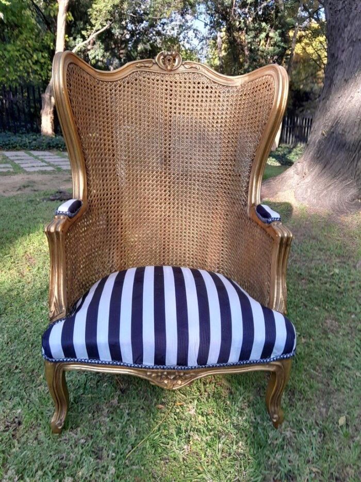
camera-to-scrolled foot @ 277,390 distance: 1.38 meters
distance between the scrolled foot @ 277,390 and the caned backrest @ 166,158: 0.83 meters
line length the spot at 144,369 to the spot at 195,171: 0.72 meters
